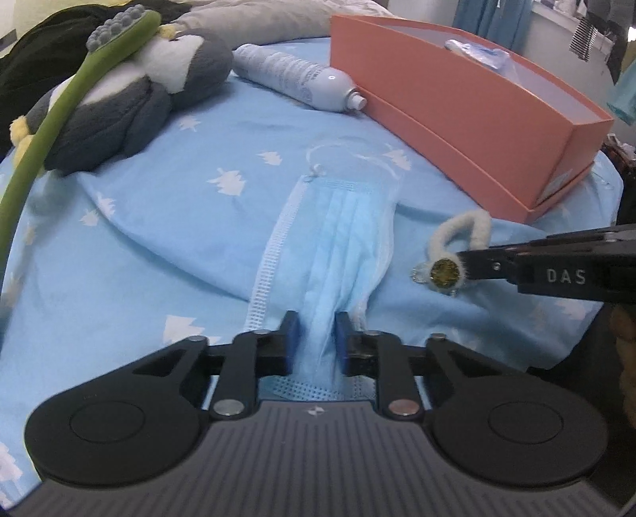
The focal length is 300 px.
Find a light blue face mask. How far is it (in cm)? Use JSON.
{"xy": [330, 246], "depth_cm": 18.8}
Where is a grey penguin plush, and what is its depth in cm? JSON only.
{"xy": [175, 70], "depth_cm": 27.2}
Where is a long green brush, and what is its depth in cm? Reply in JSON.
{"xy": [127, 33], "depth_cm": 21.6}
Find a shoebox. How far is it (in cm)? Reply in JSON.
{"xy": [517, 146], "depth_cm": 19.7}
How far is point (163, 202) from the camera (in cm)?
23.1
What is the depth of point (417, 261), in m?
0.21
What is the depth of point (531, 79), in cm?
35.5
